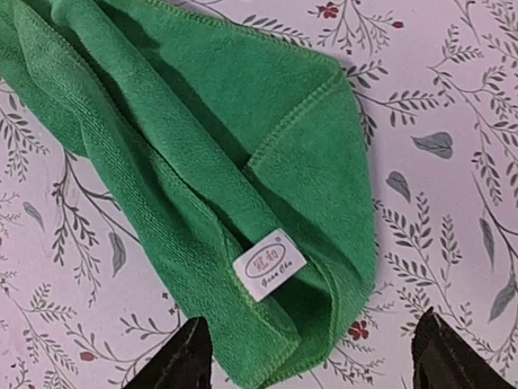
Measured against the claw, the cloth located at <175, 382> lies left.
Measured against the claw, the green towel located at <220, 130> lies left.
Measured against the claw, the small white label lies left.
